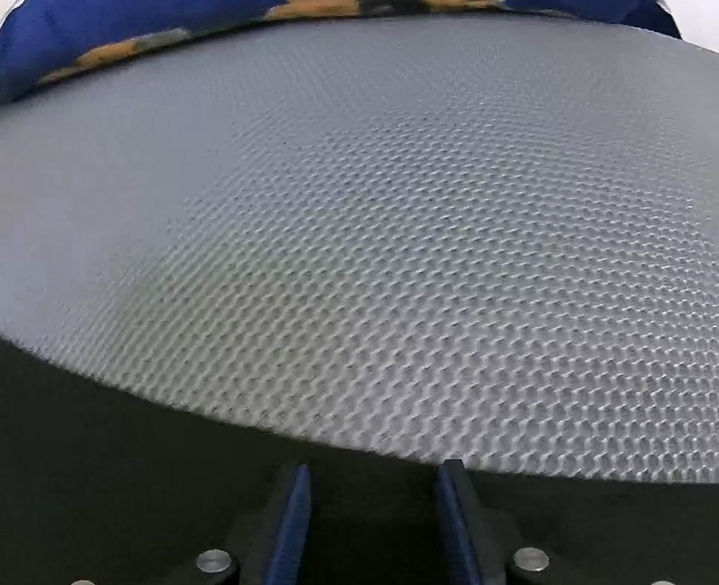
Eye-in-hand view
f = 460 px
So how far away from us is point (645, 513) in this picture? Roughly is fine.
Looks like 10 cm.
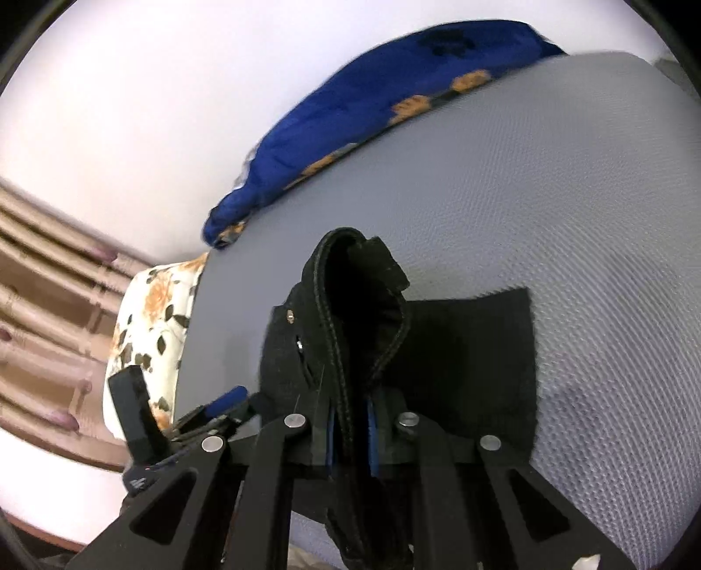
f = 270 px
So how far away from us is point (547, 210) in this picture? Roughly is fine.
Looks like 17 cm.
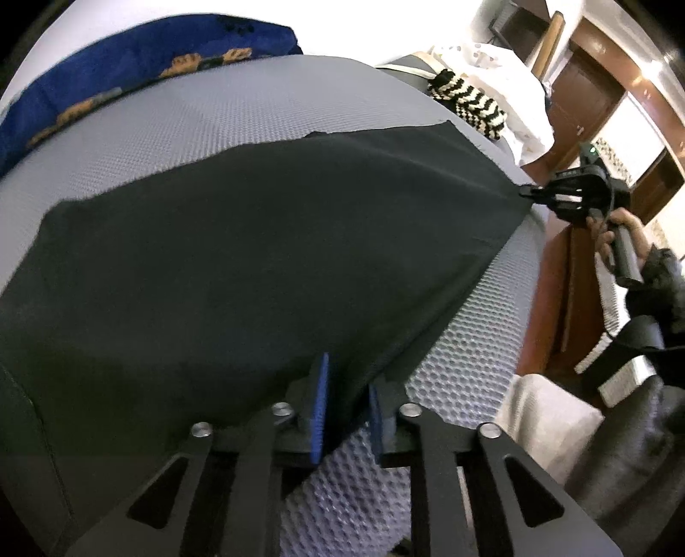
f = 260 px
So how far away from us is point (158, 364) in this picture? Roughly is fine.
Looks like 10 cm.
